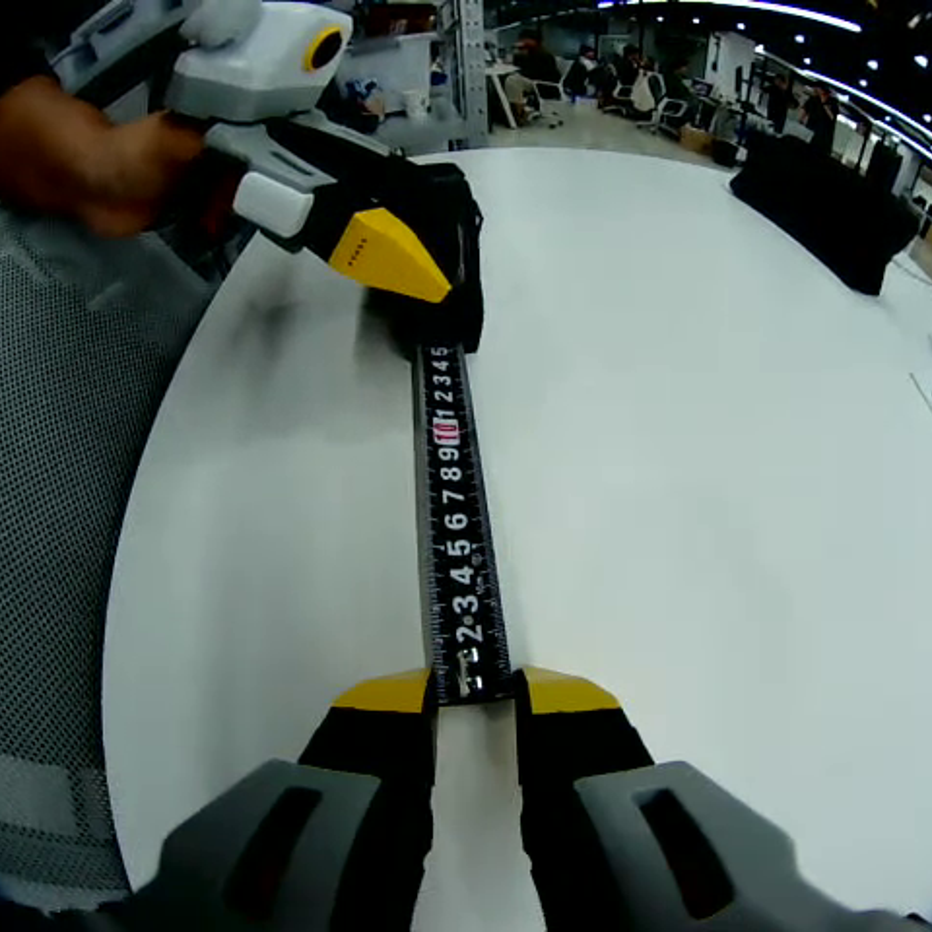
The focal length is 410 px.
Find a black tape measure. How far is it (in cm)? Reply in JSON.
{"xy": [468, 645], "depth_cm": 11.5}
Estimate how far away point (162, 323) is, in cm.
22.7
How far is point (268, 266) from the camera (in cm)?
27.4
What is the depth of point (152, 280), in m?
0.22
